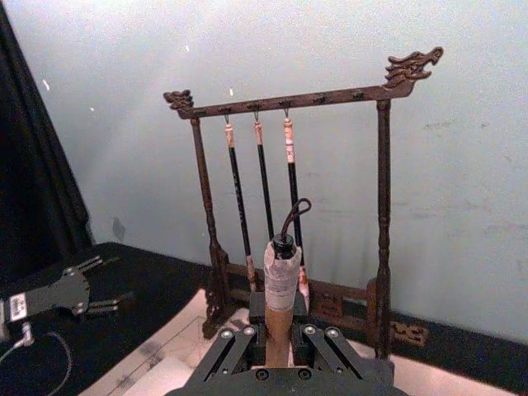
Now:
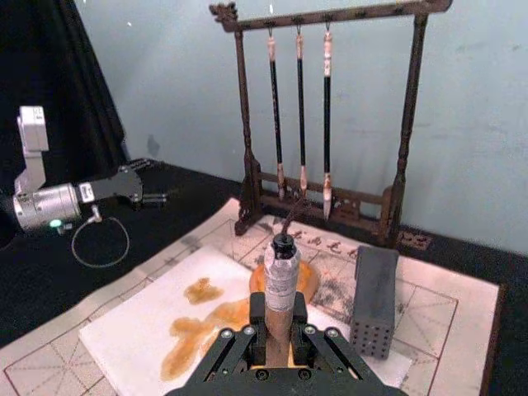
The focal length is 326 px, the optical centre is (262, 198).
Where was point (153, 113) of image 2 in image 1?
[117, 196]
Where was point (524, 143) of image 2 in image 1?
[511, 222]
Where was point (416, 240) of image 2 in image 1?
[410, 332]
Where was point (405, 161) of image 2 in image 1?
[387, 251]
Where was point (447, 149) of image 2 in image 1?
[430, 229]
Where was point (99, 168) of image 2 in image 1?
[59, 256]
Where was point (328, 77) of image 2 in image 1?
[292, 164]
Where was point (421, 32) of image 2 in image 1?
[386, 116]
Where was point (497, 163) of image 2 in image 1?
[485, 243]
